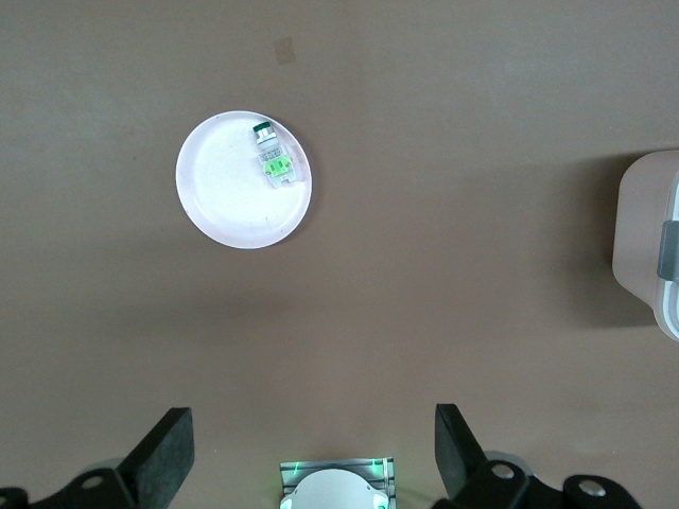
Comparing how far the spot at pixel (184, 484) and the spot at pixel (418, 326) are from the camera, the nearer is the spot at pixel (418, 326).
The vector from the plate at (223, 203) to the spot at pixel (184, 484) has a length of 51 cm.
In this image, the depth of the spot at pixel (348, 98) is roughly 54 cm.
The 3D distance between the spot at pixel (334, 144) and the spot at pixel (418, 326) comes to 29 cm.
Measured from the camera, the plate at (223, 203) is 58 cm away.
